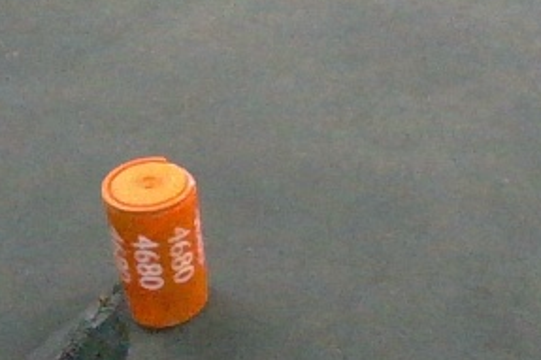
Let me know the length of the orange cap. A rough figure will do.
9 centimetres
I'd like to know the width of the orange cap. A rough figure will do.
4 centimetres
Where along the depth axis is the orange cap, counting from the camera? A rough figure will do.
37 centimetres
